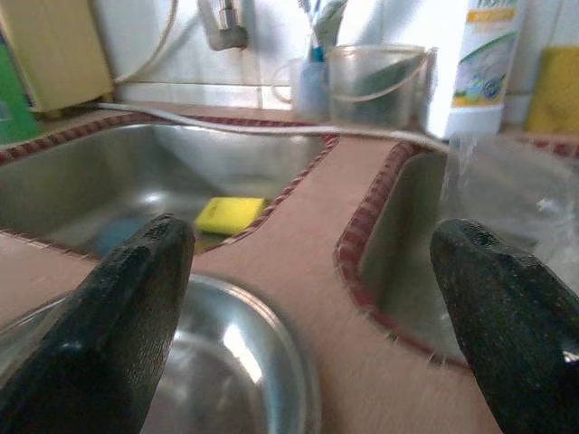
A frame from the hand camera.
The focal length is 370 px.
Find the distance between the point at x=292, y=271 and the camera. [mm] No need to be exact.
The range from the camera to the point at x=292, y=271 is 222 millimetres.
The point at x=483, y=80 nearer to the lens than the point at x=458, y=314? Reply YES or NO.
NO
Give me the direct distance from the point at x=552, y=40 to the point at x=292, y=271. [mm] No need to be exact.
Measured in 3D, the distance from the point at x=552, y=40 to the point at x=292, y=271 is 409 millimetres.
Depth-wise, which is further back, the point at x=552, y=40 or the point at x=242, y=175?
For the point at x=552, y=40 versus the point at x=242, y=175, the deeper object is the point at x=242, y=175.
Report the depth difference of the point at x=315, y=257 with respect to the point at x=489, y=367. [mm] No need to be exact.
Compared with the point at x=489, y=367, the point at x=315, y=257 is farther from the lens by 160 millimetres.
